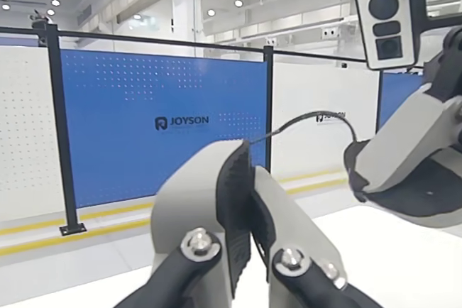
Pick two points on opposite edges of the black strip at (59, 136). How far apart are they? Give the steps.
True size ≈ 115.4 cm
Endpoints: (44, 23), (73, 233)
Apparent size = sqrt((73 - 44)^2 + (233 - 23)^2) = 212 px
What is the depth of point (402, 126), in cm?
14.5
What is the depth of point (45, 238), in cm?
189.8
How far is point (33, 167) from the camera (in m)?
1.844
